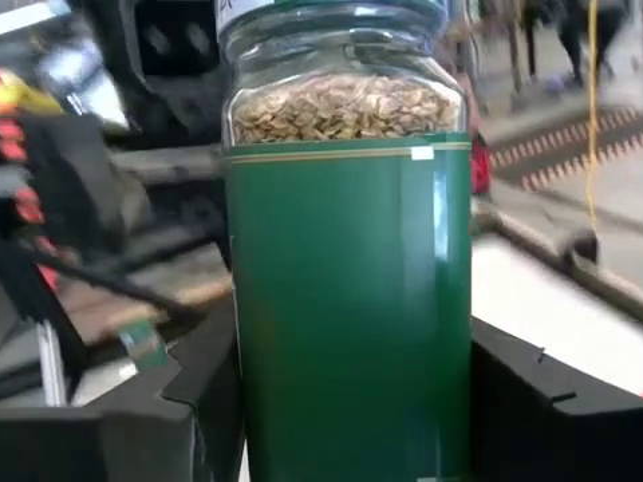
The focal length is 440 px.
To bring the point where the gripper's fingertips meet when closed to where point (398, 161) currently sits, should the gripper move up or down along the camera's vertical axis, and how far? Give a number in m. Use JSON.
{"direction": "up", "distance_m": 0.032}

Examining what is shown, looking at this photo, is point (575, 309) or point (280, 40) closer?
point (280, 40)

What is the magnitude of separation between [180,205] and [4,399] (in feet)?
2.459

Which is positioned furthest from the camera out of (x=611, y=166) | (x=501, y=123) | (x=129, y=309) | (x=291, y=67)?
(x=501, y=123)

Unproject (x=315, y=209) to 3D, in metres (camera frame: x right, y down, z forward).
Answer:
(-0.001, -0.005, 0.069)

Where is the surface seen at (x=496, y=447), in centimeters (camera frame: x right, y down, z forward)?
(3.0, 3.6, 7.6)

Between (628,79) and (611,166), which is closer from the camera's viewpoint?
(611,166)

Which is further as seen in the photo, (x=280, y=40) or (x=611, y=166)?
(x=611, y=166)

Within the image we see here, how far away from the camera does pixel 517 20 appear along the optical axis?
4.133 metres

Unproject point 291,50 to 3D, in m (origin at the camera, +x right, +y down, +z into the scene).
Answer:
(-0.005, -0.032, 0.072)

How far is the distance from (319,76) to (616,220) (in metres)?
2.558

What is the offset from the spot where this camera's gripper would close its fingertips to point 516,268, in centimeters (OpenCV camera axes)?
(28.3, 2.2, 54.7)

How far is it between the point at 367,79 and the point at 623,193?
9.276ft

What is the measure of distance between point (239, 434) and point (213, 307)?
66.2 centimetres

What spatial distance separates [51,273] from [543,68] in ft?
15.569

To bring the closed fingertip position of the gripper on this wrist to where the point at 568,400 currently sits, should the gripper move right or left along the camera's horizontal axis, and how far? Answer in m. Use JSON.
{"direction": "right", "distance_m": 0.029}

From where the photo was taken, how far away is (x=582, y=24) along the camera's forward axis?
386.8 cm

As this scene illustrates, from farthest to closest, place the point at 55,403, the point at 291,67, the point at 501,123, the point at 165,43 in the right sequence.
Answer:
the point at 501,123, the point at 55,403, the point at 165,43, the point at 291,67

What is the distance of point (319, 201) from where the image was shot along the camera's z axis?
2.71 inches

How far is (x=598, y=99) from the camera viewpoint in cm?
390.6

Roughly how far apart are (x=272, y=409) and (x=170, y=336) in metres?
0.704

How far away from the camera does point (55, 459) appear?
34 mm

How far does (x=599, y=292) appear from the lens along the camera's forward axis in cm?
56.2

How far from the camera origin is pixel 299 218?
2.75 inches

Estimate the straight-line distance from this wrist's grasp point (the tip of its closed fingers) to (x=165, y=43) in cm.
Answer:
15.6

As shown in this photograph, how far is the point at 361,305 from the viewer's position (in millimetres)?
70

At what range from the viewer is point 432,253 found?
72mm
